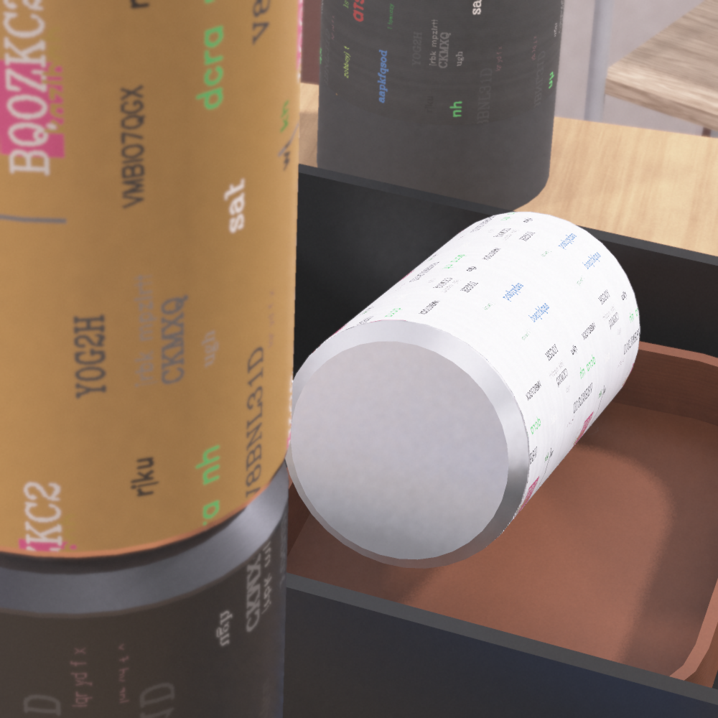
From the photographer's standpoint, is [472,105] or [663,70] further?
[663,70]

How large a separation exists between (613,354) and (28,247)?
0.38m

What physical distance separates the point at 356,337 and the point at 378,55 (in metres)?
0.28

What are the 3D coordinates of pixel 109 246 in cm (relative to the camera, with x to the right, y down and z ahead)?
(-3.3, -1.5, 34.2)

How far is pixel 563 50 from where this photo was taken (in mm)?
2682

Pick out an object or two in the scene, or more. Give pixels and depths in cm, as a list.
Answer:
- can (461, 389): 63.0 cm

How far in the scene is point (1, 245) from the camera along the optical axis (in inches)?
13.45

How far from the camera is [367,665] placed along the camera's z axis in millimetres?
628

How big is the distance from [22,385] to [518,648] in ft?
0.91

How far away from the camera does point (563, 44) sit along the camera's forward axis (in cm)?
267.8

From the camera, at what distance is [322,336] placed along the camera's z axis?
82.9cm

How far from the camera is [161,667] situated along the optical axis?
0.38m

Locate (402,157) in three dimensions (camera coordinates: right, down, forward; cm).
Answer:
(1.6, -7.2, 91.5)

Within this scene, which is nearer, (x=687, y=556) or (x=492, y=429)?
(x=492, y=429)

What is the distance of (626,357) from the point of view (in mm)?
723

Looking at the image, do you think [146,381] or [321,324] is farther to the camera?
[321,324]

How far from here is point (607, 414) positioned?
760 millimetres

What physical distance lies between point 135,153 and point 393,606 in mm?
300
